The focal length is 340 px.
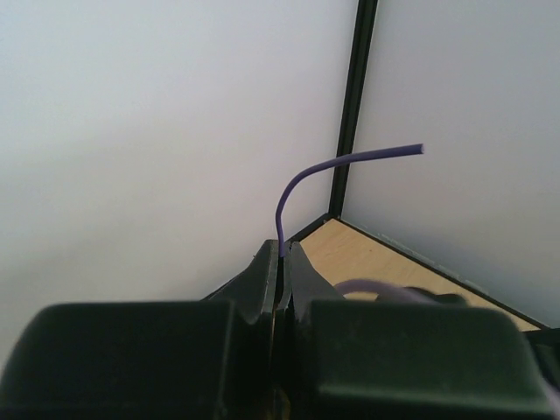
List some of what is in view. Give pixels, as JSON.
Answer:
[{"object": "thin purple strip", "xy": [350, 158]}]

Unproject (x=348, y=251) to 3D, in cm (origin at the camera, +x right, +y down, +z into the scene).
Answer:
(16.5, 9.8, 82.9)

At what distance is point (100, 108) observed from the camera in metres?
0.403

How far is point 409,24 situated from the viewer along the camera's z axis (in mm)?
670

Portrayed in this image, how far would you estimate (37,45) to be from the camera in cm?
33.4

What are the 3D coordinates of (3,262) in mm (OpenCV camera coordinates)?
(-326, 61, 399)

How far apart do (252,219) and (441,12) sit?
535 mm

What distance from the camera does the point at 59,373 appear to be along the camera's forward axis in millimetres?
30

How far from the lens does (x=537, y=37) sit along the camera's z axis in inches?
21.66

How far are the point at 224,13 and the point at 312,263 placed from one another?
531mm

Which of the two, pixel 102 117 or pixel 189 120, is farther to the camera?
pixel 189 120

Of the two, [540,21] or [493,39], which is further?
[493,39]

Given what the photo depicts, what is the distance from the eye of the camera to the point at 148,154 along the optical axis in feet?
1.569

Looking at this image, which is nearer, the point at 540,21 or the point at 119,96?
the point at 119,96

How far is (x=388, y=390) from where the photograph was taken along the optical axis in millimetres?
29

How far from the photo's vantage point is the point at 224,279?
2.462ft

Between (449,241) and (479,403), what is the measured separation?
86.9 cm

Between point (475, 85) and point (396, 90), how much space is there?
15.7cm
